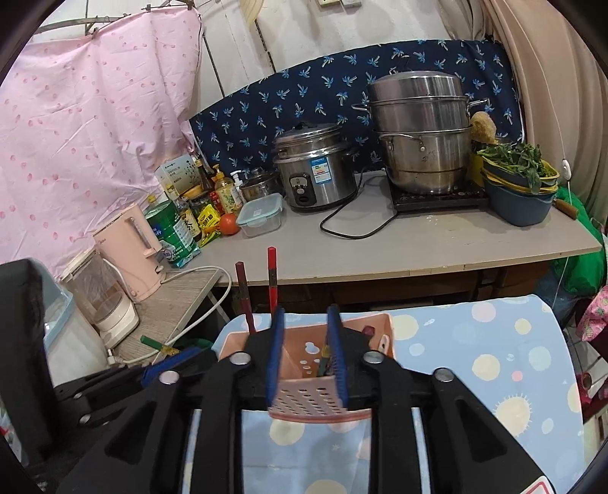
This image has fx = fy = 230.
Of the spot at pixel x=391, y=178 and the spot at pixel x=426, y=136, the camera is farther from the spot at pixel x=391, y=178.
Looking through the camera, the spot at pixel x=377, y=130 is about fifty-six centimetres away.
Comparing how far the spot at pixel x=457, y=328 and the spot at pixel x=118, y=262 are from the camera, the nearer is the spot at pixel x=457, y=328.
